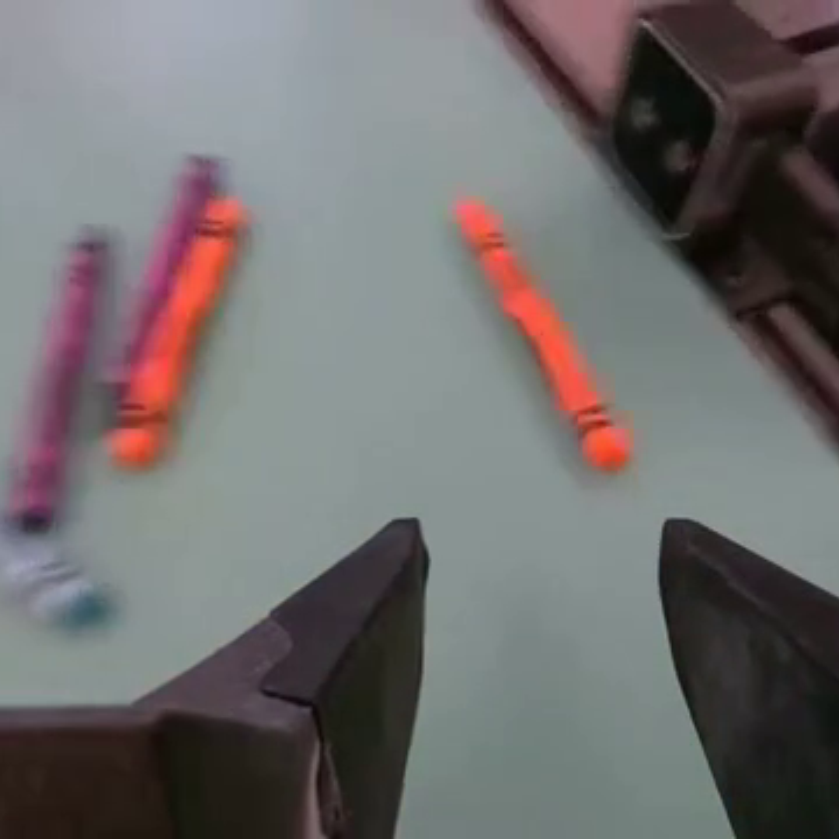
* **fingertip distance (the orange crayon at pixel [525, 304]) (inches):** 3.9
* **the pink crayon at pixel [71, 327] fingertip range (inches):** 5.7
